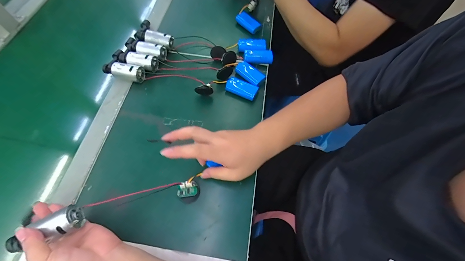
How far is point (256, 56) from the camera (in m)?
0.472
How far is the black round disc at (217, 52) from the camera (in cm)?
46.9
